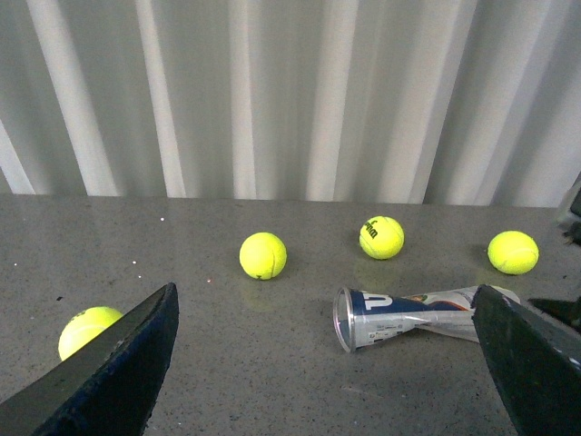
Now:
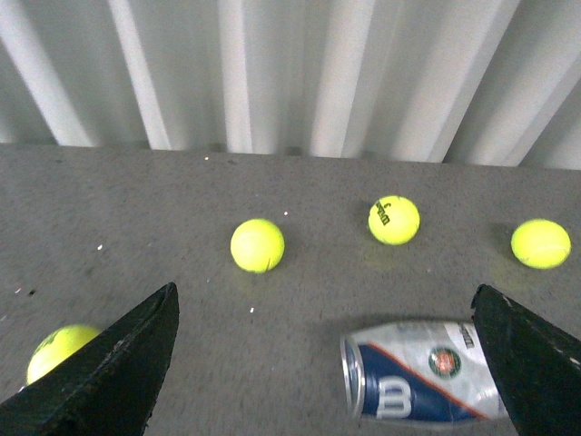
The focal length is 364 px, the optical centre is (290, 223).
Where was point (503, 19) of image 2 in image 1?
[449, 81]
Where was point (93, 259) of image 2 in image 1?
[116, 273]
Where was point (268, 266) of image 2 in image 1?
[272, 271]
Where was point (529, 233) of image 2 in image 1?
[502, 241]
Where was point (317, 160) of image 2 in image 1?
[312, 203]
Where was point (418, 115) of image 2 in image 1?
[395, 161]
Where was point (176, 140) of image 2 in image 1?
[190, 189]
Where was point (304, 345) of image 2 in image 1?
[307, 335]
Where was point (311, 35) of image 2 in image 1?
[302, 98]
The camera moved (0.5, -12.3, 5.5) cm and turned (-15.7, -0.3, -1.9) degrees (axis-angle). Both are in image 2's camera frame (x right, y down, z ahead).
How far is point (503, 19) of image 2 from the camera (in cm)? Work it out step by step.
Match in image 1: (449, 81)
Lens distortion: small
Corrected for the turn = (449, 81) rotated by (15.7, 0.3, 1.9) degrees = (485, -45)
Shift in y = -45 − 19 = -64 px
Pixels from centre = -45 − 223 = -268 px
Depth = (focal length × move down − pixels from centre × move ahead) ÷ shift = (364 × (-12.3) − (-268) × 5.5) ÷ (-64) = (-4477.2 − (-1474)) ÷ (-64) = -3003.2 ÷ (-64) = 46.9 cm
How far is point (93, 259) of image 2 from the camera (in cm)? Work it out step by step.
Match in image 1: (116, 273)
Lens distortion: small
Corrected for the turn = (116, 273) rotated by (15.7, 0.3, 1.9) degrees = (118, 167)
Shift in y = 167 − 259 = -92 px
Pixels from centre = 167 − 223 = -56 px
Depth = (focal length × move down − pixels from centre × move ahead) ÷ shift = (364 × (-12.3) − (-56) × 5.5) ÷ (-92) = (-4477.2 − (-308)) ÷ (-92) = -4169.2 ÷ (-92) = 45.3 cm
